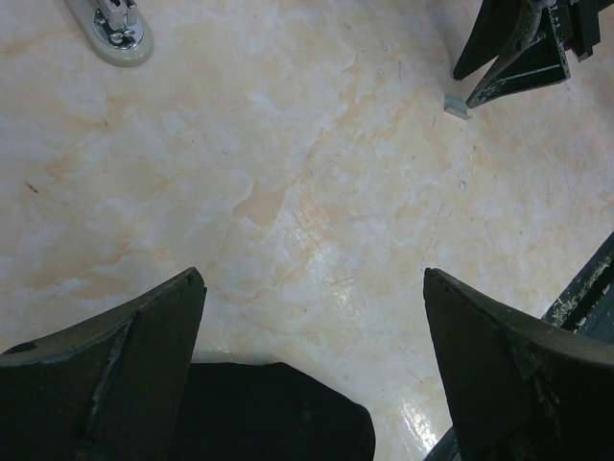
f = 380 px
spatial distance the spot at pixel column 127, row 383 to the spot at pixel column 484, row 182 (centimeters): 36
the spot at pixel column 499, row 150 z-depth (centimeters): 38
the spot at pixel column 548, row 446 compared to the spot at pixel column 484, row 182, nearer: spot at pixel column 548, row 446
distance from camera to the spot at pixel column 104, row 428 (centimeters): 8
